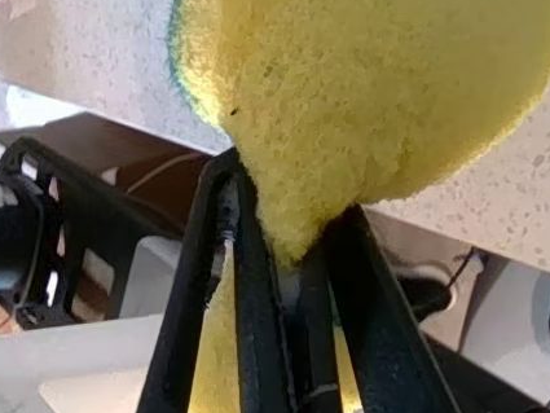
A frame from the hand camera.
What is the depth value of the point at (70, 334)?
About 40.6 centimetres.
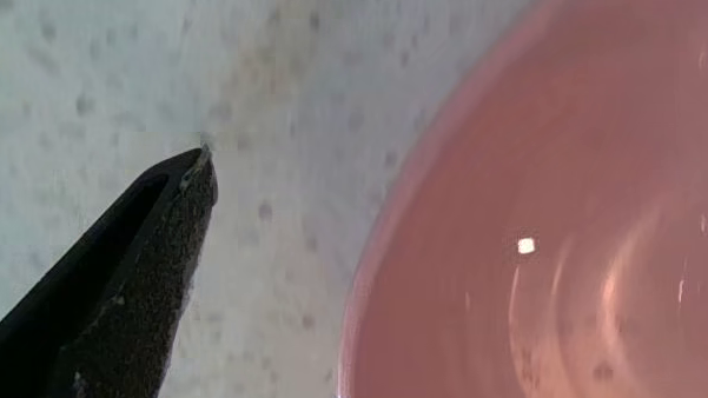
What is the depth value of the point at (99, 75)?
About 13.3 centimetres.
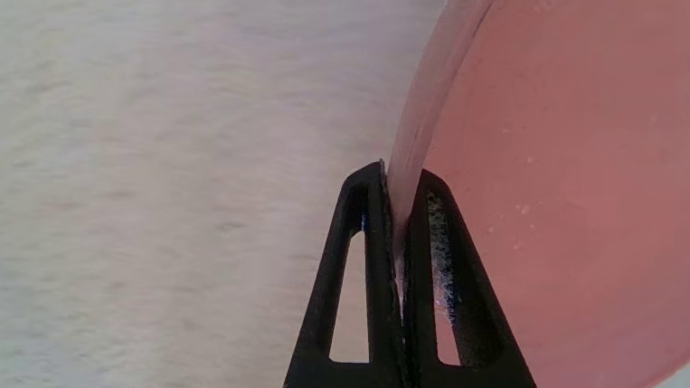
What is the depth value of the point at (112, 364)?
About 22.6 centimetres.
